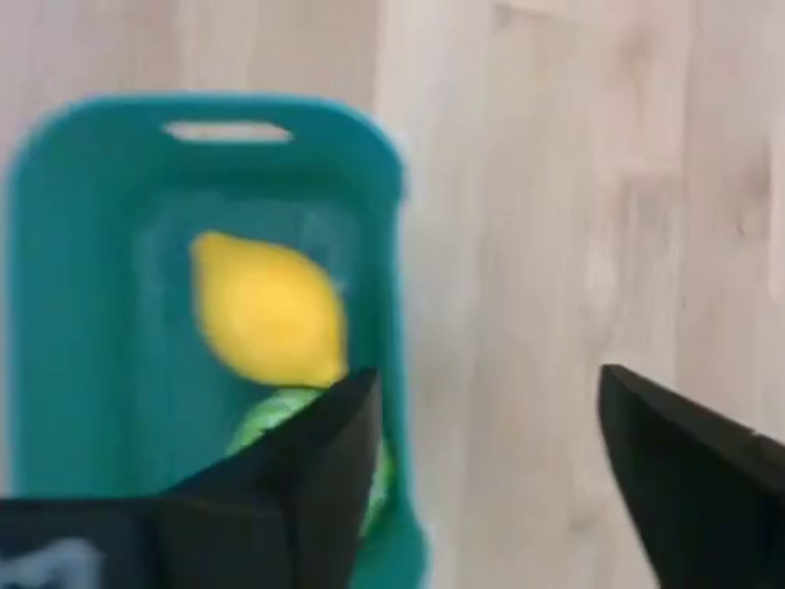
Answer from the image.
If the teal tupperware and the yellow lemon swapped places, which way would the teal tupperware have to move across the image, left or right? -> Right.
Would panning the wrist camera slightly left bring the yellow lemon nearer the image centre? -> Yes.
If you swept your eyes down from the top edge of the picture, which of the teal tupperware or the yellow lemon would you come to first? -> The yellow lemon.
If the photo were rotated a quarter turn counterclockwise, would the teal tupperware end up nearer the top or bottom? -> Bottom.
Picture a shutter sliding up over the image from the bottom. Which gets covered first: the yellow lemon or the teal tupperware? -> The teal tupperware.
